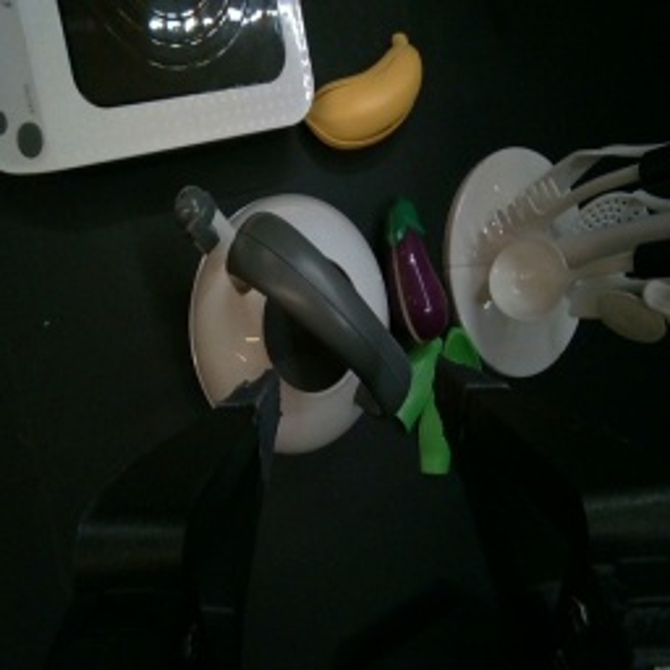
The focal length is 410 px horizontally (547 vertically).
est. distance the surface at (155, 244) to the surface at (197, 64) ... 9.0 cm.
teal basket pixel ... Not in this picture.
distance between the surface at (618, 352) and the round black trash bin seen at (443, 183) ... Not in this picture.
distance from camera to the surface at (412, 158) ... 33.3 cm.
